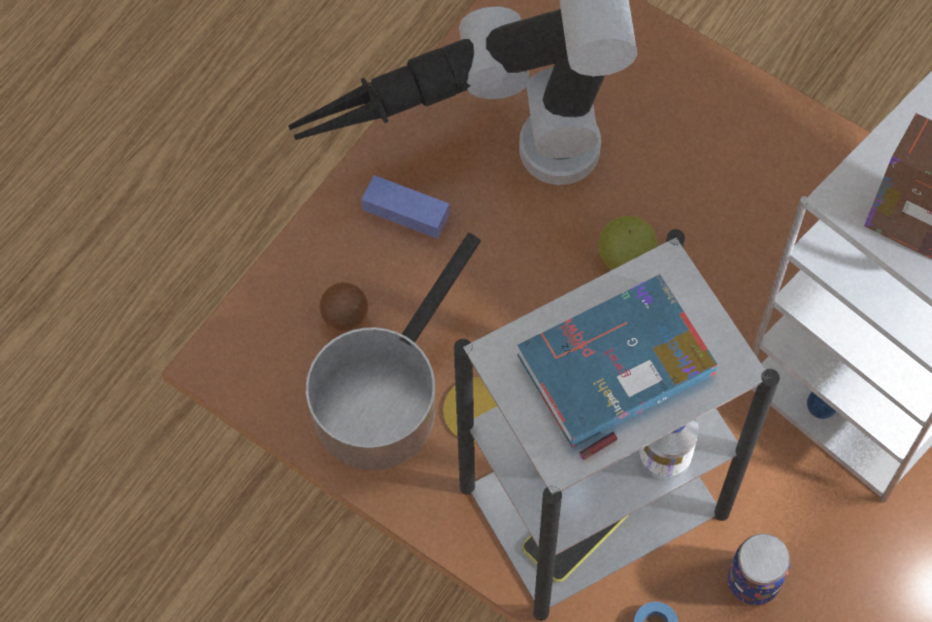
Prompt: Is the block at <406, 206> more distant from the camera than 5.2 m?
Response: Nope.

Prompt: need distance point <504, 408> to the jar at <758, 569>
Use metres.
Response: 0.50 m.

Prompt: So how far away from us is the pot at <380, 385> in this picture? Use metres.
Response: 2.59 m.

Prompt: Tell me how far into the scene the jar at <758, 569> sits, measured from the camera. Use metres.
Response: 2.38 m.

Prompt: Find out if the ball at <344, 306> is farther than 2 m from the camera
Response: Yep.

